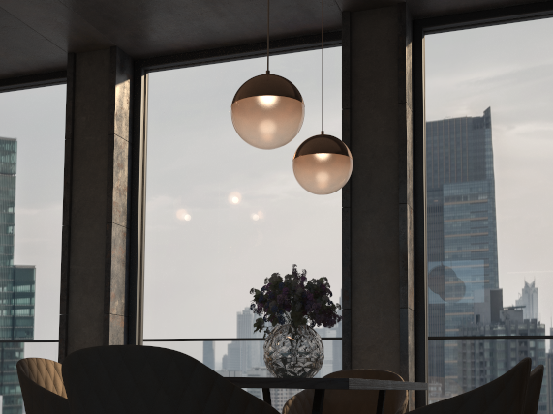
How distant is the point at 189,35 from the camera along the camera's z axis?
568 centimetres

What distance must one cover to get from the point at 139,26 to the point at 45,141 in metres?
1.25

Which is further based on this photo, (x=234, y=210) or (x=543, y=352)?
(x=234, y=210)

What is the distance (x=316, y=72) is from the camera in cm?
566

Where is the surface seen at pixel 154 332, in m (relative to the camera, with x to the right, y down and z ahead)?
(-0.82, 0.84, 5.65)

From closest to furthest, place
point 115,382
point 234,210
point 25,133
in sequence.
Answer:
1. point 115,382
2. point 234,210
3. point 25,133

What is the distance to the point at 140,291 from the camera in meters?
5.74

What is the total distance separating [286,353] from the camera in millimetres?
2895

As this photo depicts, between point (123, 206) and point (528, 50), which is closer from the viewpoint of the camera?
point (528, 50)

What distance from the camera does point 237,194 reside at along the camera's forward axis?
5.66 m

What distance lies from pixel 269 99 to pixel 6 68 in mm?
4022

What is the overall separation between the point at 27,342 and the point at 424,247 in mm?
2851

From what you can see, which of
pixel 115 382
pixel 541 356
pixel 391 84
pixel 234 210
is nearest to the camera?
pixel 115 382

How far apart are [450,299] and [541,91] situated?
1313 mm

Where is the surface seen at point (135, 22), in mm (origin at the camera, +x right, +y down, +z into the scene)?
(-890, -1148, 5479)

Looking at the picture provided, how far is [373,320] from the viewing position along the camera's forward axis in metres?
4.95

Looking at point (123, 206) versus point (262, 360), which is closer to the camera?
point (262, 360)

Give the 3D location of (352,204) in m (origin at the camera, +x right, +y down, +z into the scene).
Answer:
(0.44, -0.01, 5.13)

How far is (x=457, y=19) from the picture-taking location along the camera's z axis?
17.7ft

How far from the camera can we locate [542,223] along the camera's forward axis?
5045mm

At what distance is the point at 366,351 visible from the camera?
4.93m

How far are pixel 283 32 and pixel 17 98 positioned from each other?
2.10 metres

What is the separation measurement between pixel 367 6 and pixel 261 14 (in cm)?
63
